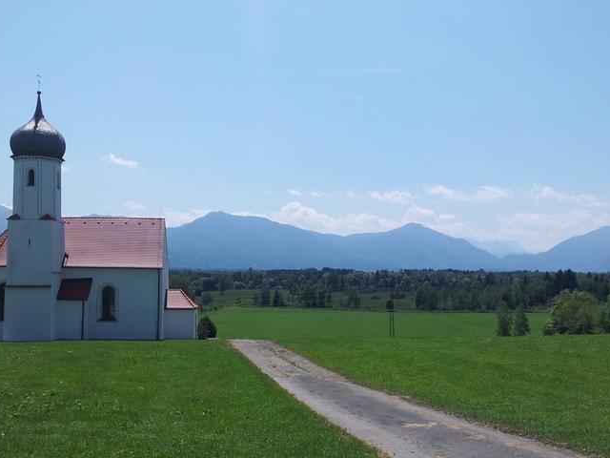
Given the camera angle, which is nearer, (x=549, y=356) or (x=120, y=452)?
(x=120, y=452)

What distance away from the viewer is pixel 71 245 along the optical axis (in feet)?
151

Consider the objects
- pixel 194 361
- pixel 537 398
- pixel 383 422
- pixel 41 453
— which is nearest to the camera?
pixel 41 453

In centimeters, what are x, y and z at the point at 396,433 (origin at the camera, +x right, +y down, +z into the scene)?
(218, 490, 1519)

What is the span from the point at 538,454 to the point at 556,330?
69.9 metres

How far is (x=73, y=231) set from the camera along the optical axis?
155ft

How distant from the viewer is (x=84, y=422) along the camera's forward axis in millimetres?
15196

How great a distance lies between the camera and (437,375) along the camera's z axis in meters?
24.8

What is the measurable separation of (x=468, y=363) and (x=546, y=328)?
5713 centimetres

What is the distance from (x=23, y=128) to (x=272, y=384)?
30.2 metres

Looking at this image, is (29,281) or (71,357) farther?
(29,281)

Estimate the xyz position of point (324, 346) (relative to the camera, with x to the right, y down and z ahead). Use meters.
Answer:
(1.13, 6.78, 36.55)

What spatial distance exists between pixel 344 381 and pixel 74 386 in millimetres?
9877

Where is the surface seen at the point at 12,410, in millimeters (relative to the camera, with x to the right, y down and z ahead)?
(-7448, 4630, 16244)

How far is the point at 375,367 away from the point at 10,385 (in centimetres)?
1423

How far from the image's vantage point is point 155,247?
4661 centimetres

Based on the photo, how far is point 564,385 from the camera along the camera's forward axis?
22.6 meters

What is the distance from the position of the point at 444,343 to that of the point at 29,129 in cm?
3075

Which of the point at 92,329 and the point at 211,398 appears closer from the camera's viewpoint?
the point at 211,398

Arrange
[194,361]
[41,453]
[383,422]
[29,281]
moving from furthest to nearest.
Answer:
[29,281], [194,361], [383,422], [41,453]

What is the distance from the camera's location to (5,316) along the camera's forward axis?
42.3 meters

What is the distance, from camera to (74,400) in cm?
1825

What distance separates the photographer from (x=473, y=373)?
2506cm
